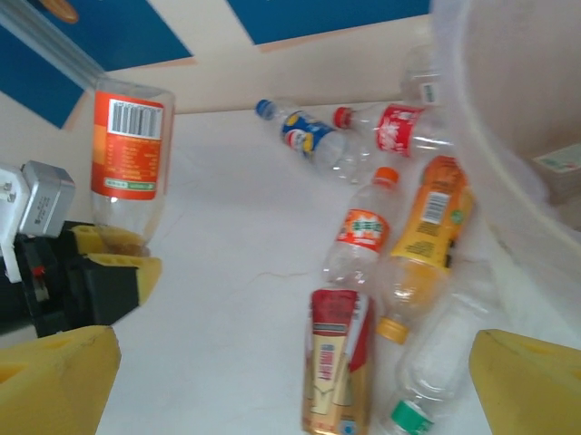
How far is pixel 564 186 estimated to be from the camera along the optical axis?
0.261 m

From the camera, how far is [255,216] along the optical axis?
545 mm

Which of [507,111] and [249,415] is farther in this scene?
[249,415]

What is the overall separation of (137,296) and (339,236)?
0.728 feet

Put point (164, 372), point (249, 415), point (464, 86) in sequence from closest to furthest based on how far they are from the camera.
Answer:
point (464, 86) < point (249, 415) < point (164, 372)

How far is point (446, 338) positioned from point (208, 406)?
301mm

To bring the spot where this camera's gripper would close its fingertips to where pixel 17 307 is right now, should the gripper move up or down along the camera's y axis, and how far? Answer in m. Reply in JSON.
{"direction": "down", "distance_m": 0.029}

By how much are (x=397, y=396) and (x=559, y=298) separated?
0.811 feet

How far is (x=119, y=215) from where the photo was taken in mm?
279

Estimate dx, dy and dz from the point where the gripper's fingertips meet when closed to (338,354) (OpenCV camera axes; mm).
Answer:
(46, 99, 249)

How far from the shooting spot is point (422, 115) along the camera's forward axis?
1.384 feet

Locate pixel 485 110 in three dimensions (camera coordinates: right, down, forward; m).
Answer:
(0.074, -0.040, 0.133)

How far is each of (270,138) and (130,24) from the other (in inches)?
11.07

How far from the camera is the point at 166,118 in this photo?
0.273 meters

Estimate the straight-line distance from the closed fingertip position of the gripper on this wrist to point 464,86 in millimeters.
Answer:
114

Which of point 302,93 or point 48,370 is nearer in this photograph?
point 48,370

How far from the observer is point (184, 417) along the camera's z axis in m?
0.454

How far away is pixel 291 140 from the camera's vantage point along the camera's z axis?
511mm

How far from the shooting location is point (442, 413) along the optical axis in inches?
13.30

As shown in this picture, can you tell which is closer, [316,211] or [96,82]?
[316,211]

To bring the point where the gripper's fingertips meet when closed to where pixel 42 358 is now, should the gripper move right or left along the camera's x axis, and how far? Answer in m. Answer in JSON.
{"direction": "left", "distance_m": 0.052}

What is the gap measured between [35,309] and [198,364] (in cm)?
28.2

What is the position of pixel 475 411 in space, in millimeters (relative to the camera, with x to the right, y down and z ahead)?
(173, 181, 328)

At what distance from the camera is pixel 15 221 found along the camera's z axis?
0.740 ft

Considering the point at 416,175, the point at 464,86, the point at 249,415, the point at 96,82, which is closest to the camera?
the point at 464,86

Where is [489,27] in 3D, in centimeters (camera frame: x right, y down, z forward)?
(9.3, -8.8, 16.2)

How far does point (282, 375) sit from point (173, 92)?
55.8 cm
